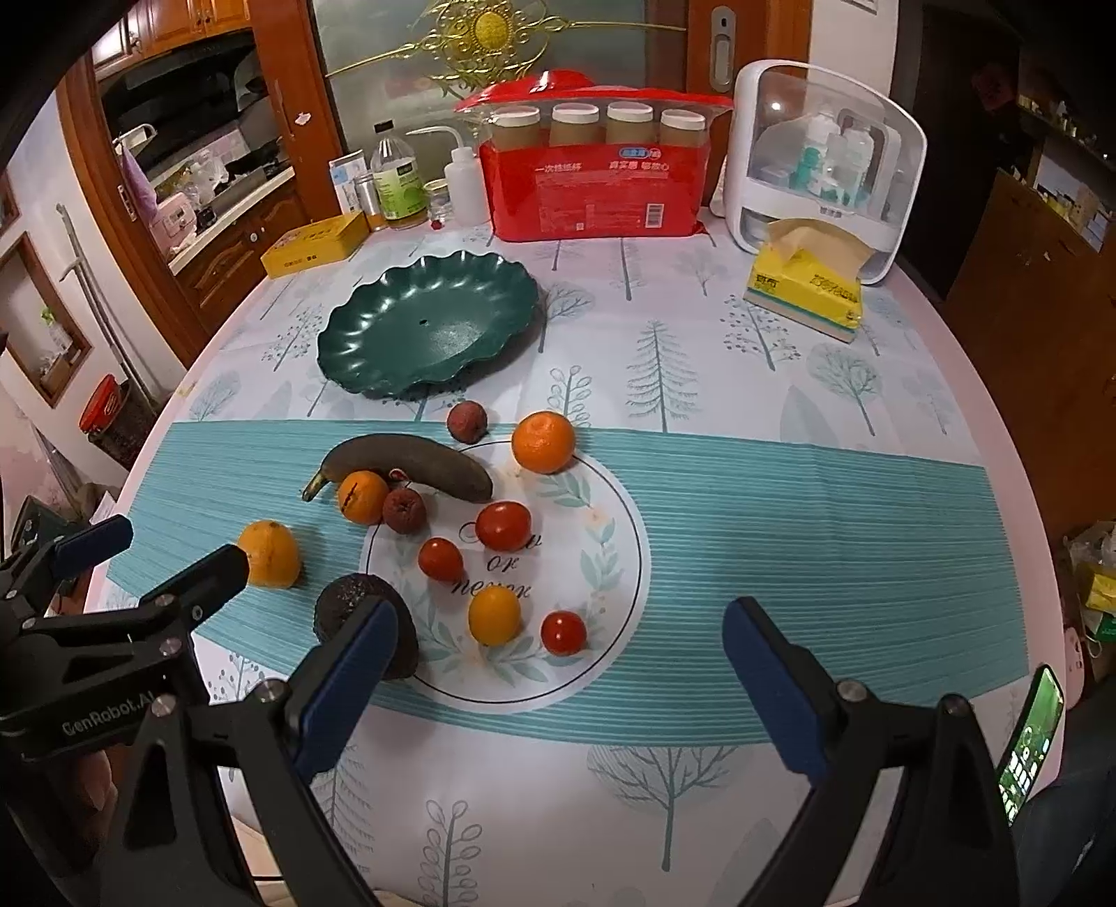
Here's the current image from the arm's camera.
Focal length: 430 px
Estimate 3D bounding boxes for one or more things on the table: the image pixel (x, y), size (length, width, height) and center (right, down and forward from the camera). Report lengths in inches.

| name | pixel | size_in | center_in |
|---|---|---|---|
| orange fruit | [494, 615] | [1.3, 1.1, 1.1] | [-1.4, 3.9, 9.4] |
| red tomato | [439, 559] | [1.0, 1.0, 0.9] | [-2.9, 2.8, 10.4] |
| red tomato | [505, 526] | [1.3, 1.1, 1.1] | [-1.3, 2.0, 10.7] |
| orange fruit | [361, 496] | [1.5, 1.2, 1.5] | [-5.5, 1.3, 11.2] |
| brown lychee | [404, 509] | [1.1, 1.0, 1.1] | [-4.1, 1.7, 11.1] |
| orange fruit | [543, 441] | [1.7, 1.5, 1.4] | [-0.4, -0.1, 11.9] |
| dark brown banana | [414, 458] | [6.0, 1.8, 1.2] | [-4.8, 0.5, 11.9] |
| brown lychee | [466, 422] | [1.1, 0.9, 1.1] | [-2.7, -0.8, 12.8] |

